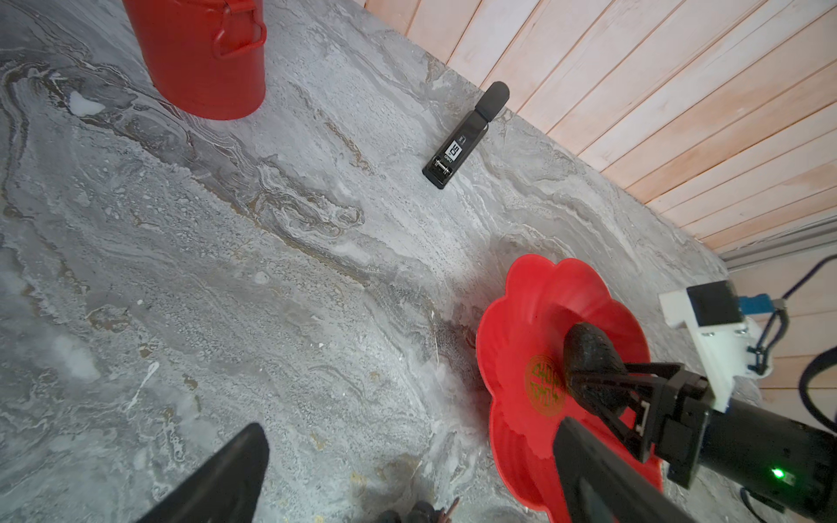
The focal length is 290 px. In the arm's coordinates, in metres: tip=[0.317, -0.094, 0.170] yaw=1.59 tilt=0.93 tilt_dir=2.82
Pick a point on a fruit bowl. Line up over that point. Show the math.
Fruit bowl: at (556, 295)
Going straight down, the gripper lands at: (323, 416)
Error right in the picture ≈ 0.251 m
Error up in the picture ≈ 0.116 m
Picture right, in the arm's axes = (cos(yaw), sin(yaw)) = (cos(1.59), sin(1.59)) = (-0.019, 1.000)
Picture up, in the arm's axes = (-sin(yaw), cos(yaw)) = (-1.000, -0.019)
Move = error right * picture right + error up * picture up = 0.251 * (-0.019, 1.000) + 0.116 * (-1.000, -0.019) = (-0.121, 0.249) m
Target = tip + move = (0.317, -0.094) + (-0.121, 0.249) = (0.196, 0.155) m
Length of the move = sqrt((-0.121)^2 + 0.249^2) = 0.277 m
Lined up to begin with (within 0.02 m)? 0.277 >= 0.02, so no
